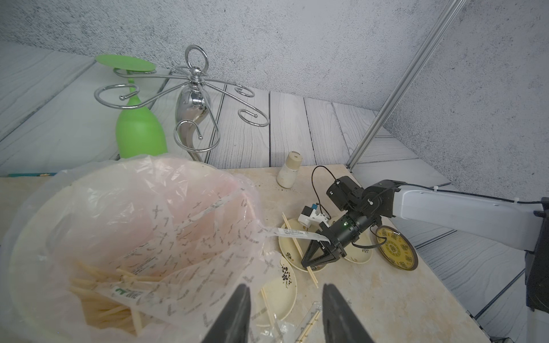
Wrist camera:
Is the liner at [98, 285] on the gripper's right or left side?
Left, no doubt.
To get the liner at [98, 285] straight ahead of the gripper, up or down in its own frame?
It's down.
